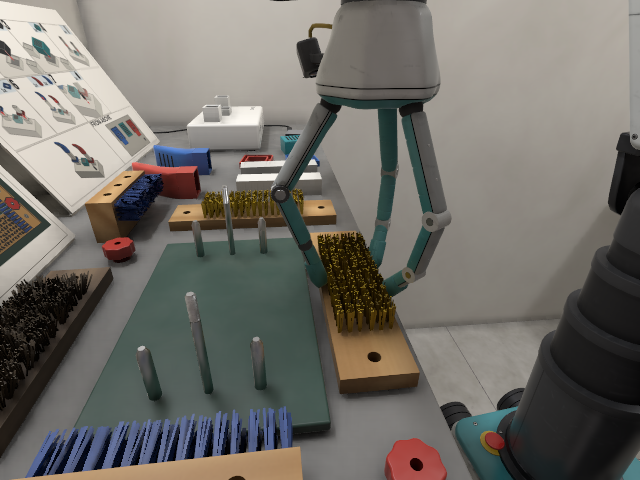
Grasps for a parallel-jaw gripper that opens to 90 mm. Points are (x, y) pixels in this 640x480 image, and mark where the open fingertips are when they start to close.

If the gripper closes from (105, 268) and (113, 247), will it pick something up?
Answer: Yes

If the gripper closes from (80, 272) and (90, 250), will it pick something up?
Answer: No

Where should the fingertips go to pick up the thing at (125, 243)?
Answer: [[93, 262], [146, 249]]

